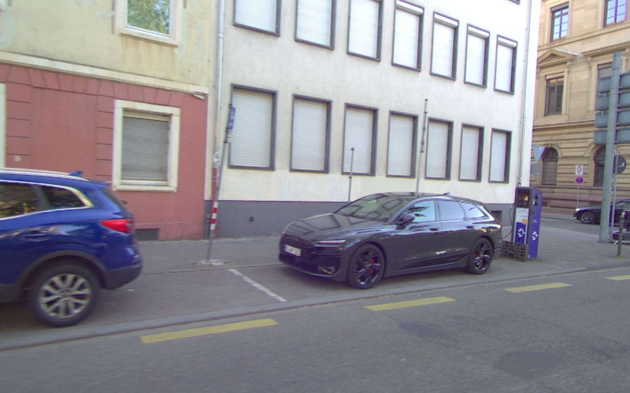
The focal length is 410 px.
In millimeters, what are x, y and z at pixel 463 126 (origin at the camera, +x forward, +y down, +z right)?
(15814, -2551, 5594)

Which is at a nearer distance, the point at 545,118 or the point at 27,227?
the point at 27,227

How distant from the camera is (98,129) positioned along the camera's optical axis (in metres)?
8.44

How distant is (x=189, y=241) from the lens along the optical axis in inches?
365

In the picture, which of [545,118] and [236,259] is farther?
[545,118]

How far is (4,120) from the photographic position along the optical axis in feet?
24.3

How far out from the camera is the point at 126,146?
29.6 ft

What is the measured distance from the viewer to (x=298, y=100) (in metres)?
11.5

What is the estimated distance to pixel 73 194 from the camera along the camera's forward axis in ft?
14.3

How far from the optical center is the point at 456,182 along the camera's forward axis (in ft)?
50.9

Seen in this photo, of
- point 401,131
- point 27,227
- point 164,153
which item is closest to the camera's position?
point 27,227

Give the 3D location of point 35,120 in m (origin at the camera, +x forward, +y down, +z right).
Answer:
(7.73, -1.44, -5.50)

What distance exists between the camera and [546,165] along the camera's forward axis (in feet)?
97.0

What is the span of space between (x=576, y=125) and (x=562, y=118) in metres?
1.04

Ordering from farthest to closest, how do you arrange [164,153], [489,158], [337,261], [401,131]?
1. [489,158]
2. [401,131]
3. [164,153]
4. [337,261]

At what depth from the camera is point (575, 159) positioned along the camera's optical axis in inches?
1012

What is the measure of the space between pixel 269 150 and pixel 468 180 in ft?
28.1

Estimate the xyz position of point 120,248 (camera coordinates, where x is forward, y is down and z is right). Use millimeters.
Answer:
(4634, 577, -2252)

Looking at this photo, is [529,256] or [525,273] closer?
[525,273]

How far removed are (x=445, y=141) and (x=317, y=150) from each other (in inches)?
222

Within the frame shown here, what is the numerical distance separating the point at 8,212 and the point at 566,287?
26.9ft

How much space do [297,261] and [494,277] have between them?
12.7 feet

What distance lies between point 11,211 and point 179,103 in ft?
19.2
